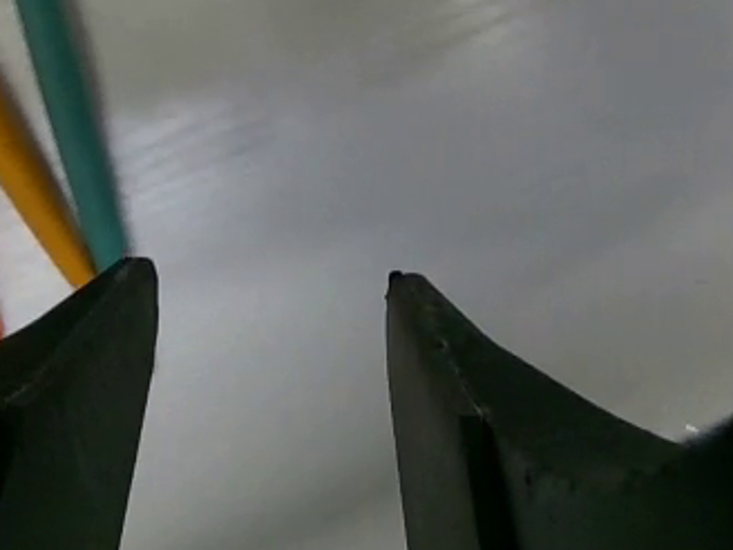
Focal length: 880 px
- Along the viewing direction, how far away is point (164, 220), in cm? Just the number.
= 18.6
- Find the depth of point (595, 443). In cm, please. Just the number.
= 7.7
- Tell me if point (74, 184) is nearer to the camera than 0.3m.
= Yes
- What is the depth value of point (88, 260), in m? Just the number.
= 0.186
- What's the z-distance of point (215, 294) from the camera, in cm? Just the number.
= 20.0
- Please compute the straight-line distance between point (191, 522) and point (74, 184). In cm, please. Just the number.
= 10.7
